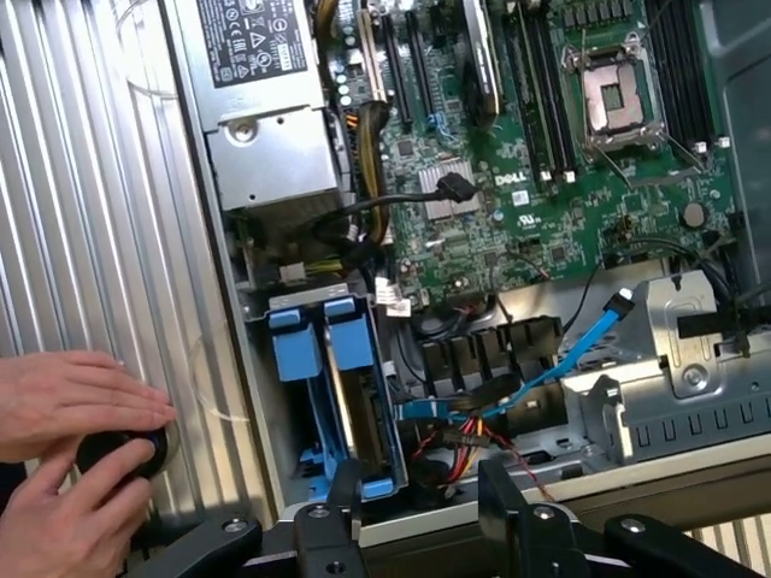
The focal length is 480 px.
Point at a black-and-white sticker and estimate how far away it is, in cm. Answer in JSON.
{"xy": [246, 43], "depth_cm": 25.0}
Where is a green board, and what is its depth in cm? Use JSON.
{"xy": [541, 204], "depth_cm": 40.8}
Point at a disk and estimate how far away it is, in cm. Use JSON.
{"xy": [348, 416], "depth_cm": 27.3}
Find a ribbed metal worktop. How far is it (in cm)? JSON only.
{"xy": [96, 182], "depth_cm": 41.9}
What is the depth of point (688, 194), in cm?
41.2
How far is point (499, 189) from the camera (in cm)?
40.7
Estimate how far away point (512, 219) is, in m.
0.41
